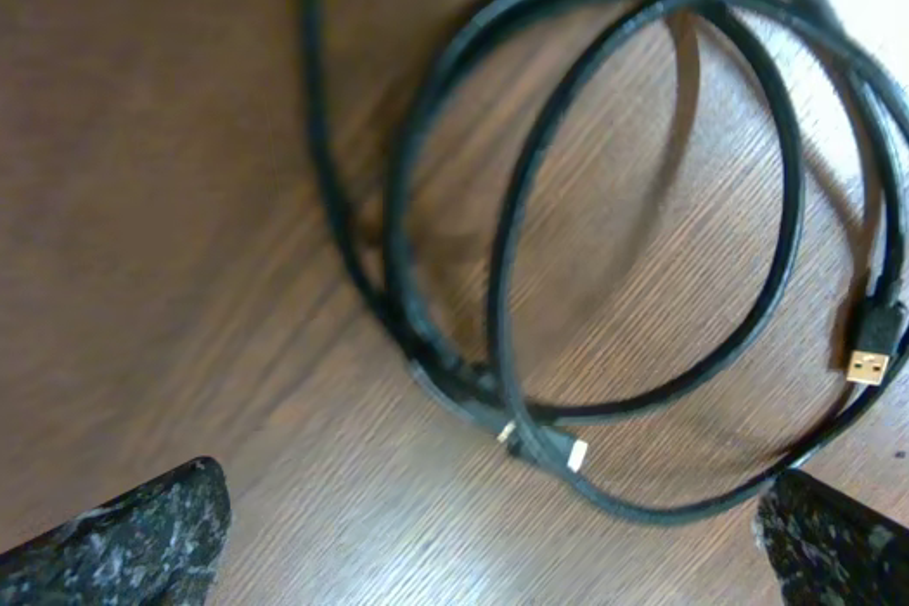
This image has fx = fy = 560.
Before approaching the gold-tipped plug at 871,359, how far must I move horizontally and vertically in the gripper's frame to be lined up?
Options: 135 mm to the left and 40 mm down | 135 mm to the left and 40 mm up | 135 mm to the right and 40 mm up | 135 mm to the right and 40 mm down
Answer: 135 mm to the right and 40 mm down
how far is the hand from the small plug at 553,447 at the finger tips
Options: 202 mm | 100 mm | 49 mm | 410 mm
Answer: 100 mm
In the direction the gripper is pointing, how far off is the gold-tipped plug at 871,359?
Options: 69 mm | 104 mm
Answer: 104 mm
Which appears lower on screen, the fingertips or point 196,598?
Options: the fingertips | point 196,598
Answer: point 196,598
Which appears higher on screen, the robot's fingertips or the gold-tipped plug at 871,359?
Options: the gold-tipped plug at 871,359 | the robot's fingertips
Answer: the gold-tipped plug at 871,359
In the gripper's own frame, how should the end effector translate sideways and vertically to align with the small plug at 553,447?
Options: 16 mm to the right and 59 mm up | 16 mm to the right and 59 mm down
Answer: 16 mm to the right and 59 mm down
